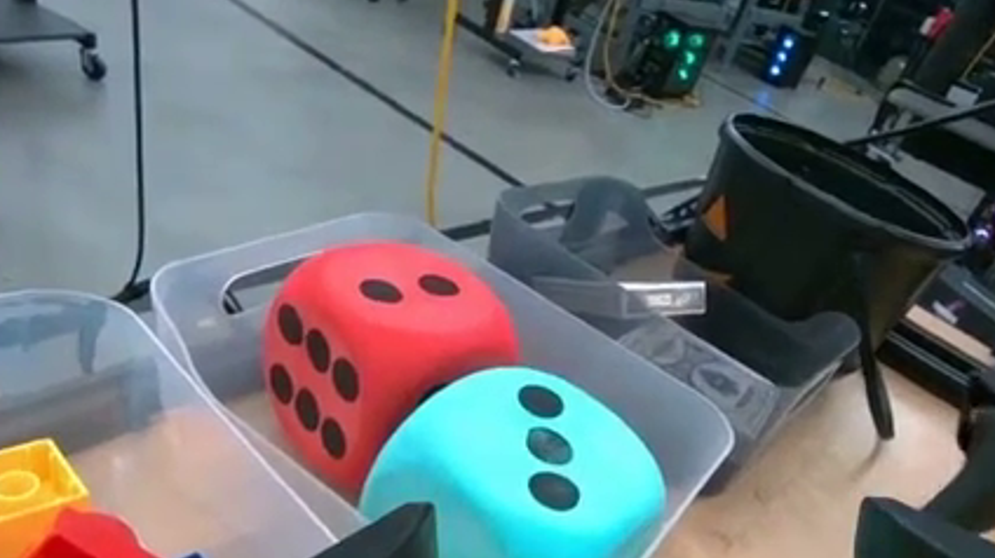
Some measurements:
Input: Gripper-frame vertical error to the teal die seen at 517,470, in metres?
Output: Down 0.050 m.
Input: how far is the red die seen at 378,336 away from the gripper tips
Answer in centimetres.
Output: 18.9 cm.
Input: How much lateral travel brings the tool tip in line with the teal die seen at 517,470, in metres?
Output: Left 0.028 m.
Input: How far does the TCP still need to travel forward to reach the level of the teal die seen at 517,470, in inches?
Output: 4.8 in.
